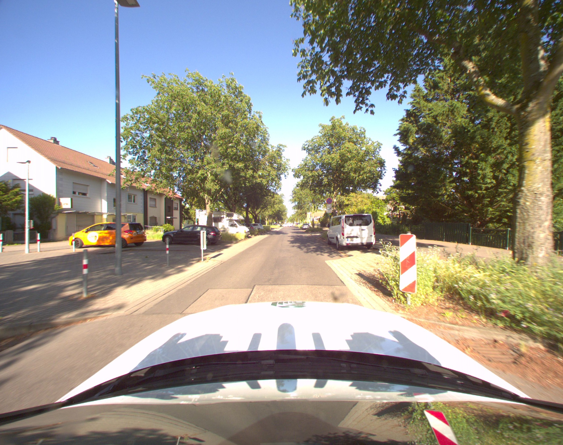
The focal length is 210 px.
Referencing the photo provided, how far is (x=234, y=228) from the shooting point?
21.4m

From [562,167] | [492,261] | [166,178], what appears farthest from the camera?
[166,178]

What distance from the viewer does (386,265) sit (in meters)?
4.13

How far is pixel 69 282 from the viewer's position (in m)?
5.69

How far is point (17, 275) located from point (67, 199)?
58.6 feet

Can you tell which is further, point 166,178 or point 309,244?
point 166,178

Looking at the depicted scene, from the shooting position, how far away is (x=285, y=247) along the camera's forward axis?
44.2 feet

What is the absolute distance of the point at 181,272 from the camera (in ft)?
22.3

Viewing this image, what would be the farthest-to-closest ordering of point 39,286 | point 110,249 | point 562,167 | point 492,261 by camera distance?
point 110,249 > point 562,167 > point 39,286 > point 492,261

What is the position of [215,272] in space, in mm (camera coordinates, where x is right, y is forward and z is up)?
(-2238, 6769, -1614)

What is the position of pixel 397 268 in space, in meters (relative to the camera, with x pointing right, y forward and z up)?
(2.10, 3.94, -0.87)

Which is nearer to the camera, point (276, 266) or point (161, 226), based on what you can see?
point (276, 266)

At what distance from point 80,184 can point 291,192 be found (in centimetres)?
2800

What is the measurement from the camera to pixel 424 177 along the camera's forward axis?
11828 mm

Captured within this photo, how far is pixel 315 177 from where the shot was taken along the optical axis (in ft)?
67.1

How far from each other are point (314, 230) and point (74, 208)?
29818 mm

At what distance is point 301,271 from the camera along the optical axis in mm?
6654

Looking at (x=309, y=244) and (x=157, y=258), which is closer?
(x=157, y=258)

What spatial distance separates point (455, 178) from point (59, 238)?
31.6 meters

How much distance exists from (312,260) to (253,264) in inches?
93.4

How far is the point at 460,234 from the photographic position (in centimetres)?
1210

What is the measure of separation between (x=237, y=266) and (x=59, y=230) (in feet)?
72.7

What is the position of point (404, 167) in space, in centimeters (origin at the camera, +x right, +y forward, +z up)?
(758, 1345, 336)
